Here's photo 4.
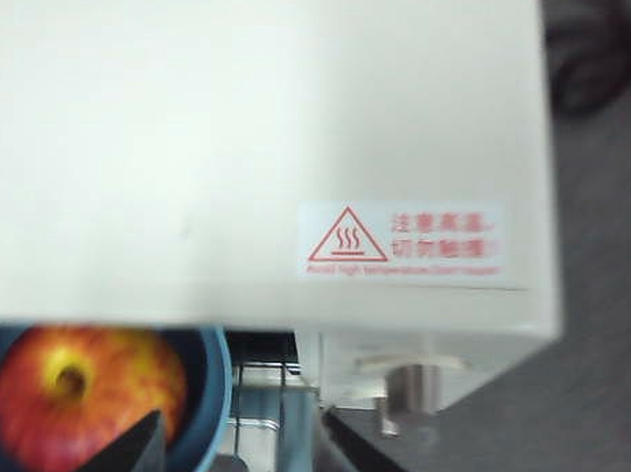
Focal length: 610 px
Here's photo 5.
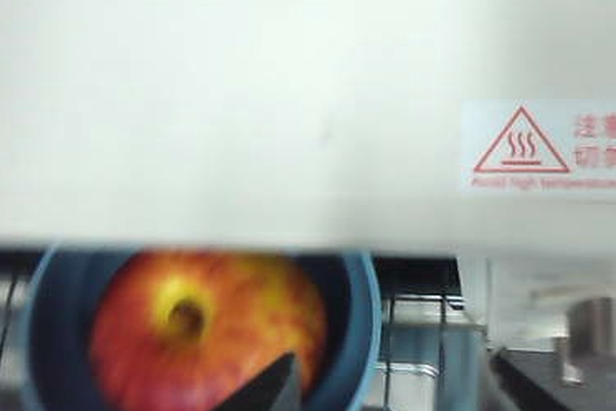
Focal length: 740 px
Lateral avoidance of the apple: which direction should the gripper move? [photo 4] right
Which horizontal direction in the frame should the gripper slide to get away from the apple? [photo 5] right
